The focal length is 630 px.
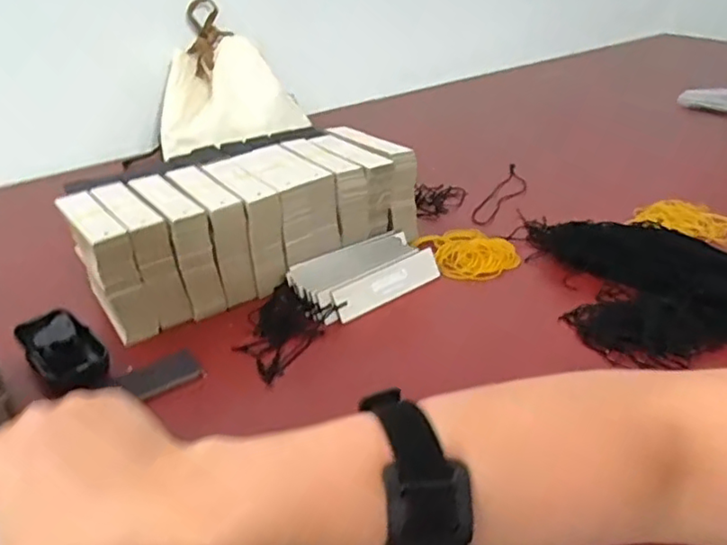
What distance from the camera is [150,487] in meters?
0.251

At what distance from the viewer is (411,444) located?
268mm

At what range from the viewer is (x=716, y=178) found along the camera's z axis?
35.00 inches

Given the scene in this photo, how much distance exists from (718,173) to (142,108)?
1.152m

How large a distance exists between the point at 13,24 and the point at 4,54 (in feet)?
0.234

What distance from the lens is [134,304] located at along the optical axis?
584 millimetres

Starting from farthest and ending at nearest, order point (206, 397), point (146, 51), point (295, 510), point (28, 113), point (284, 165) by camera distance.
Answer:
1. point (28, 113)
2. point (146, 51)
3. point (284, 165)
4. point (206, 397)
5. point (295, 510)

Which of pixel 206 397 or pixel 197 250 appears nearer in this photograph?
pixel 206 397

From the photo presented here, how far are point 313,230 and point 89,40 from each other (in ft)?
3.257

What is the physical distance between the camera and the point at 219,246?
0.605 metres

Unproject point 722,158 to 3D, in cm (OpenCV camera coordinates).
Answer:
(52.7, -16.7, 92.6)

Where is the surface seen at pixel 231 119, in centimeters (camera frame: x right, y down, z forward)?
(-20.9, -24.3, 100.0)

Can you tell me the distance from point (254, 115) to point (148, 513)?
844mm

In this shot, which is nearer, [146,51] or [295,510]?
[295,510]

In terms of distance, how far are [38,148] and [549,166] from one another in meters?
1.235

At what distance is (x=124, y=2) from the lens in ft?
4.164

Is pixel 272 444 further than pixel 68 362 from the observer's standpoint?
No

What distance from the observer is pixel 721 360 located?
1.672 ft

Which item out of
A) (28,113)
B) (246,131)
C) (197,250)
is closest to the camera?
(197,250)

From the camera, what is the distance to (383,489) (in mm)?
261

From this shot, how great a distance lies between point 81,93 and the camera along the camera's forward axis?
1472 mm

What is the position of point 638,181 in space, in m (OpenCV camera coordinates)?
(0.414, -0.138, 0.951)

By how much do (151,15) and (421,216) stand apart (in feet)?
2.714
